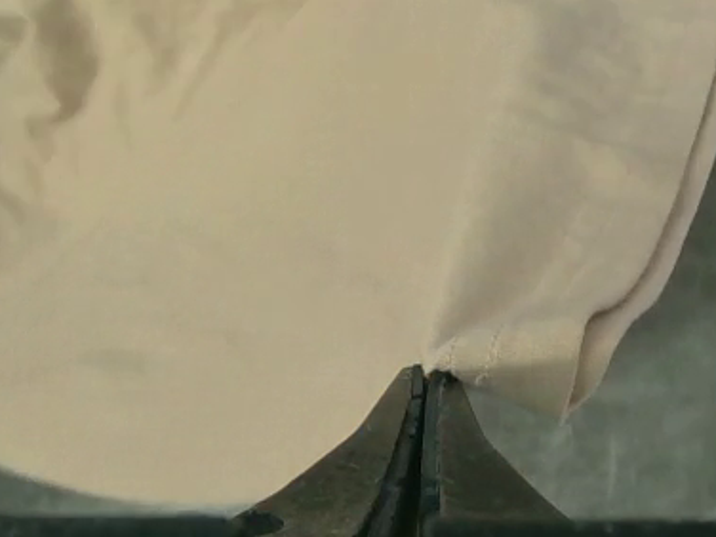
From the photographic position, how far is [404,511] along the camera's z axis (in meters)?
0.079

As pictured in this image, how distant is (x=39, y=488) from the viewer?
1.606 ft

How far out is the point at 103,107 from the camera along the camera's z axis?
50.3 centimetres

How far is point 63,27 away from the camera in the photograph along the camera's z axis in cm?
51.6

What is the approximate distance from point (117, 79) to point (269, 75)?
119mm

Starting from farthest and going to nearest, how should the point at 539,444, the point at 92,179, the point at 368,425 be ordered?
the point at 92,179
the point at 539,444
the point at 368,425

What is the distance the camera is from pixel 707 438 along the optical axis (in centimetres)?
32.4

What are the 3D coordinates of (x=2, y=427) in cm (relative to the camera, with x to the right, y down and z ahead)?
(-17.9, 8.1, 40.1)

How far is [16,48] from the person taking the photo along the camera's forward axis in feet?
1.782

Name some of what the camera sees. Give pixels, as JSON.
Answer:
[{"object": "shirt", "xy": [305, 221]}]

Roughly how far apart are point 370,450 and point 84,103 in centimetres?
46.9

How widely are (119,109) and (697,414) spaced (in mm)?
387

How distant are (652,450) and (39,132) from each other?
0.430 metres

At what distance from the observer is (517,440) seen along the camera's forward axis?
364 mm

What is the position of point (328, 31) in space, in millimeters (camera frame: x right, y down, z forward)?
(-15, -132, 428)

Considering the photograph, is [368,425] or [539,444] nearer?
[368,425]

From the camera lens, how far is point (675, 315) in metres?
0.345
